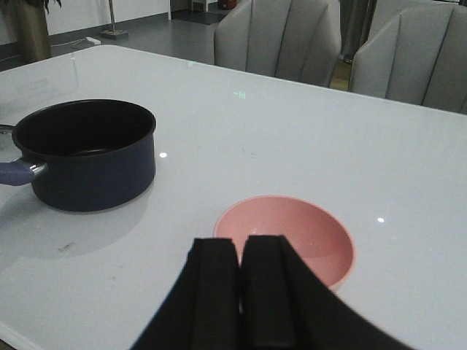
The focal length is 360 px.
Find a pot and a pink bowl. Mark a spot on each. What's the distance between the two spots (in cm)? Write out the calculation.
Pot: pixel (86, 160), depth ≈ 40.3 cm
Pink bowl: pixel (317, 236), depth ≈ 39.2 cm
Gap across the image ≈ 26.8 cm
Depth gap = 40.3 − 39.2 = 1.1 cm
Total distance = √(gap across the image² + depth gap²) = √(26.8² + 1.1²) = 26.8 cm
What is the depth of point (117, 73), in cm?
90.8
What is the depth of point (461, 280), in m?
0.391
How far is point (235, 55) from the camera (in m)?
1.403
